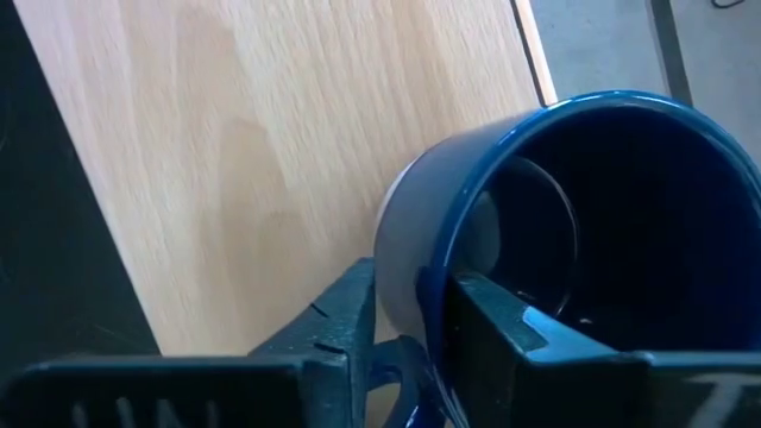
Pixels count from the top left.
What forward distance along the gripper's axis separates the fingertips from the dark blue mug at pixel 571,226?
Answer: 2.1 inches.
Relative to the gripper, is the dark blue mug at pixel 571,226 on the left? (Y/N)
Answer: N.
